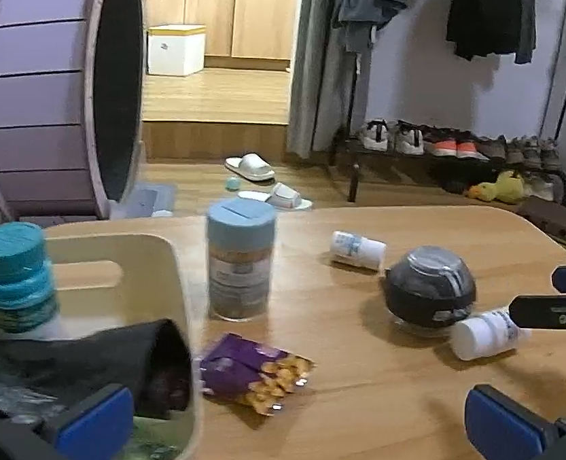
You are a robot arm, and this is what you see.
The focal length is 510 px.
Tell me how far into the scene the spot at pixel 261,173 sits, measured from the camera.
A) 2.01 meters B) 0.93 meters C) 4.30 meters
A)

The spot at pixel 238,81 or the spot at pixel 265,107, which one's closer?
A) the spot at pixel 265,107 B) the spot at pixel 238,81
A)

Tell me how far into the scene the spot at pixel 45,113 sits, measured from the camera.
A) 0.27 meters B) 0.51 meters C) 0.99 meters D) 0.14 meters
C)

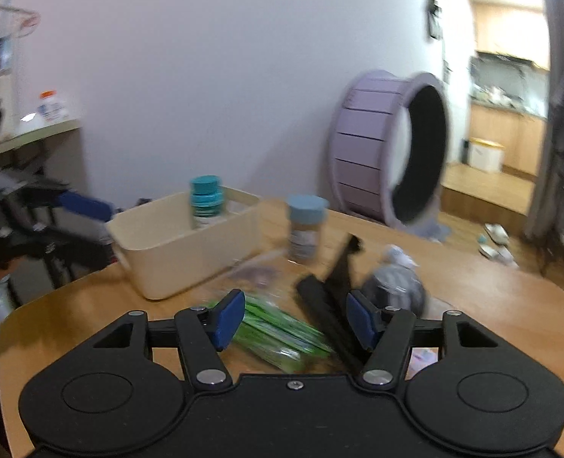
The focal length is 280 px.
Tell me how far into the scene the spot at pixel 95,279 sits, measured from the camera.
A) 0.55 meters B) 0.19 meters C) 0.32 meters
C)

The spot at pixel 349,55 or the spot at pixel 282,257, which one's closer?
A) the spot at pixel 282,257 B) the spot at pixel 349,55
A)

Tell me how far into the scene the spot at pixel 452,164 sits, measured from the camera.
A) 10.06 meters B) 19.89 meters C) 2.57 meters D) 5.08 meters
C)

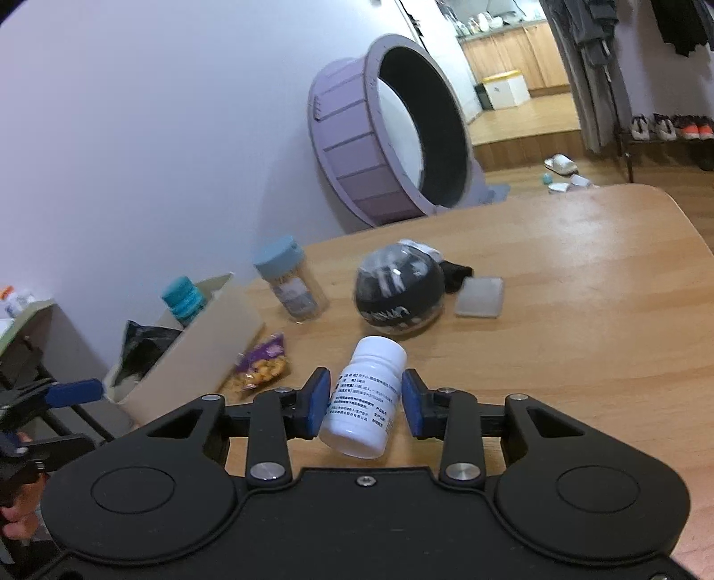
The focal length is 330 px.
Tell me how far into the scene the spot at pixel 127,113 sits, measured from the camera.
A) 0.69 meters B) 1.47 meters
A)

The spot at pixel 298,458 or the spot at pixel 357,34, which one's closer?
A) the spot at pixel 357,34 B) the spot at pixel 298,458
B)

Tell me how far into the scene the spot at pixel 289,189 sits, measured from the camera.
A) 1.17 meters B) 0.58 meters C) 2.37 meters
A)

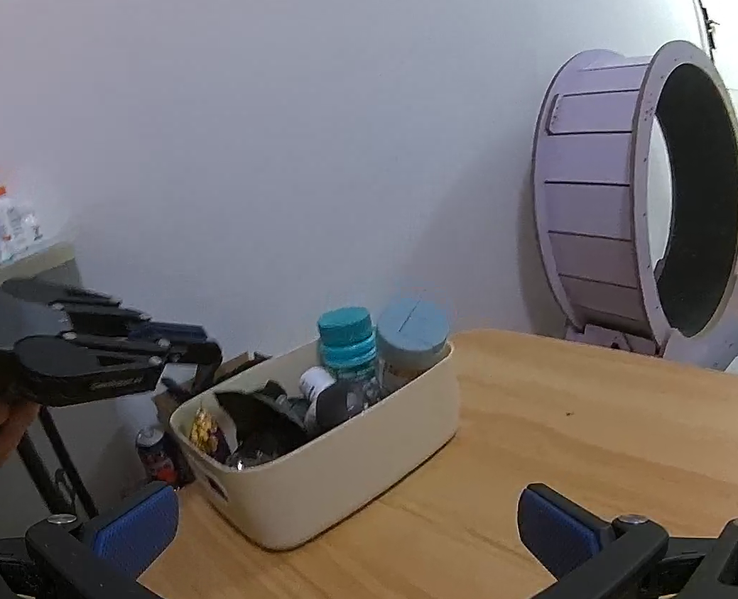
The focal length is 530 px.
Tell me how far into the scene the spot at pixel 305,7 sits, measured from the camera.
A) 0.95 meters B) 1.96 meters
A)

The spot at pixel 708,198 or the spot at pixel 67,321, which one's closer?
A) the spot at pixel 708,198 B) the spot at pixel 67,321
B)

Tell me how far into the scene the spot at pixel 263,98 sits, measured from the camera.
A) 0.51 meters B) 0.94 meters
B)

